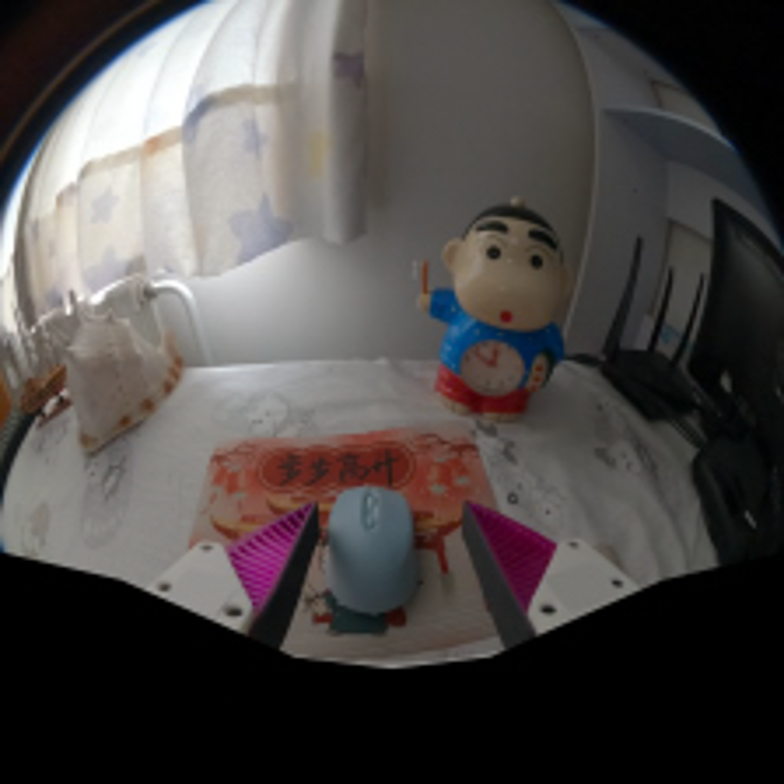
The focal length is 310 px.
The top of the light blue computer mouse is 39 mm above the table.
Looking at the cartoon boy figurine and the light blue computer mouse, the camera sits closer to the light blue computer mouse.
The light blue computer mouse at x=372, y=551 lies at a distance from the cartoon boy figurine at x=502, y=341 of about 206 mm.
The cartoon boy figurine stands 205 mm high.
